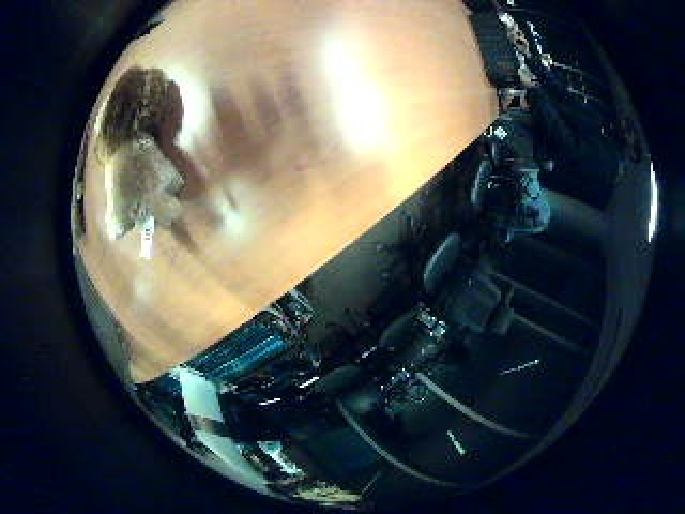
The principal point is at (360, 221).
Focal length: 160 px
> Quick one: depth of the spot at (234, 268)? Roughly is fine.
~6in
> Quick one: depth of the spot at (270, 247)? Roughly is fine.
~6in
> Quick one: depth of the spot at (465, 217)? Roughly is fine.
~83in
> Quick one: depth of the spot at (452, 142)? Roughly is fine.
~12in
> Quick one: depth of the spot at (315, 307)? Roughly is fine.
~49in
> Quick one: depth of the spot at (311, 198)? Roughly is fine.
~7in
